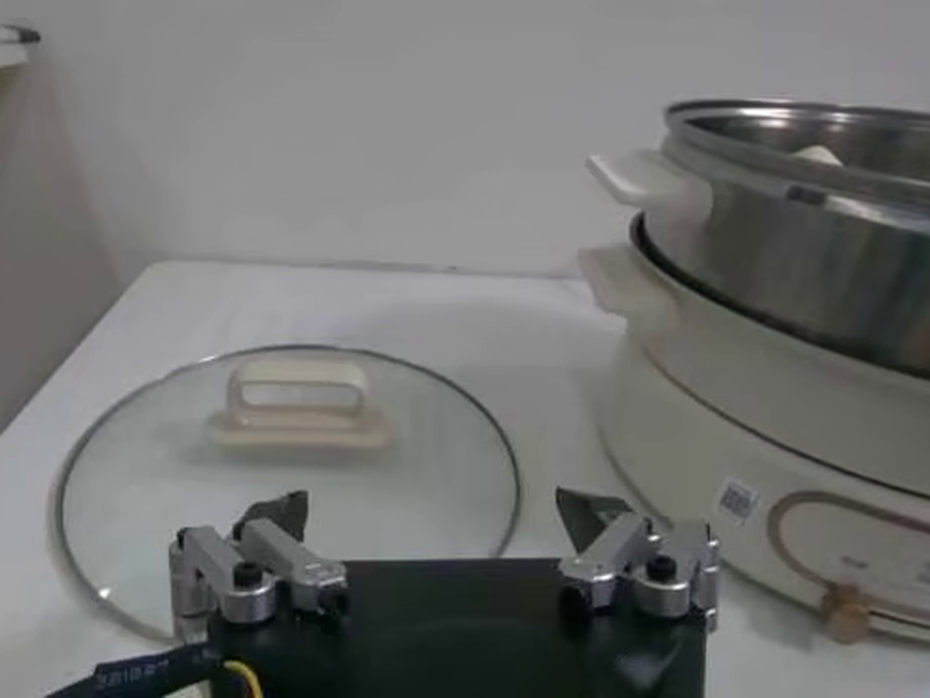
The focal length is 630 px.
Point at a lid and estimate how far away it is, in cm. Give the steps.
Pixel: (344, 425)
Opposite edges: (57, 533), (494, 420)
Size in pixels = √((494 − 57)² + (533 − 420)²) = 451 px
Actual size ≈ 28.3 cm
Depth = focal length × actual size / size in pixels = 630 × 28.3 / 451 = 39.5 cm
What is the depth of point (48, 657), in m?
0.28
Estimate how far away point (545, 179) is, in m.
0.66
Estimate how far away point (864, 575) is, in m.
0.29
